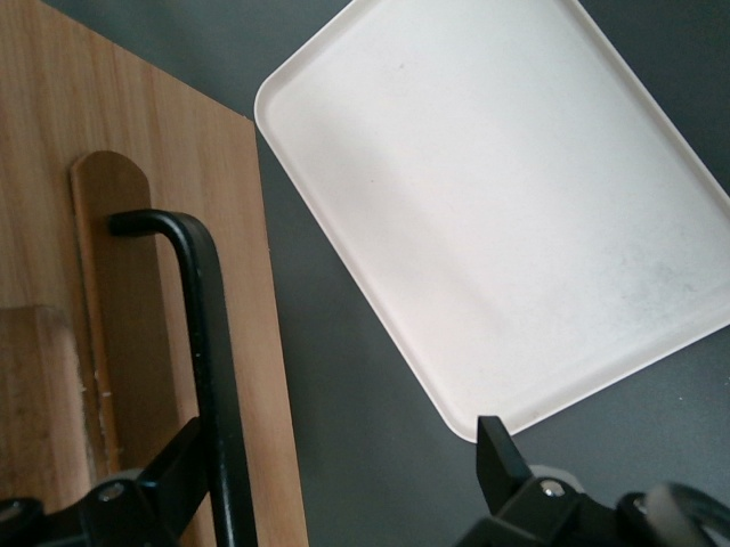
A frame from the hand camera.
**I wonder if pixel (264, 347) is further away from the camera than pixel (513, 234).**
no

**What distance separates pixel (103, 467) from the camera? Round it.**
13 cm

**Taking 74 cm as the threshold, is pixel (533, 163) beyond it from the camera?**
no

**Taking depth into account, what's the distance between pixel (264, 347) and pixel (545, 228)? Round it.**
24 cm

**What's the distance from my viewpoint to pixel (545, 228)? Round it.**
35 cm

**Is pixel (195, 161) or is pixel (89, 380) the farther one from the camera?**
pixel (195, 161)

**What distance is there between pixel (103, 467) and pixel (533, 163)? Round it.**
34 cm

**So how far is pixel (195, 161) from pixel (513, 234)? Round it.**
25 cm

